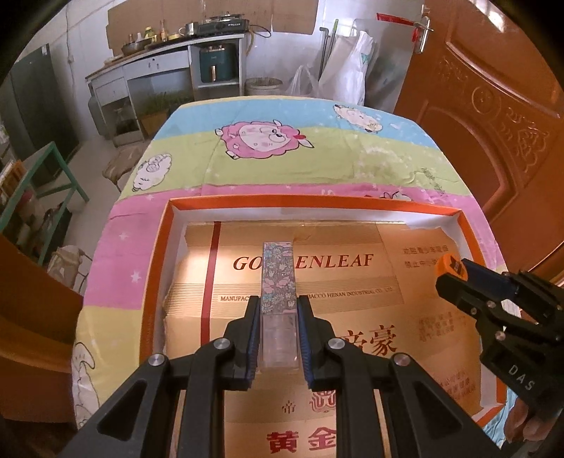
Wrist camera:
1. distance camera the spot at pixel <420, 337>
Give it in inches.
5.4
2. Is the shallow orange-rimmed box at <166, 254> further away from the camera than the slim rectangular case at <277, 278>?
yes
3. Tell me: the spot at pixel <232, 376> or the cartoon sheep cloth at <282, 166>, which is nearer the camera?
spot at pixel <232, 376>
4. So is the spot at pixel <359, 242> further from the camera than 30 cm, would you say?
no
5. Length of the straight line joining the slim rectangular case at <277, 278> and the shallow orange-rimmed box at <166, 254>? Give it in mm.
90
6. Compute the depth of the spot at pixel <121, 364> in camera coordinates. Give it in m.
0.114
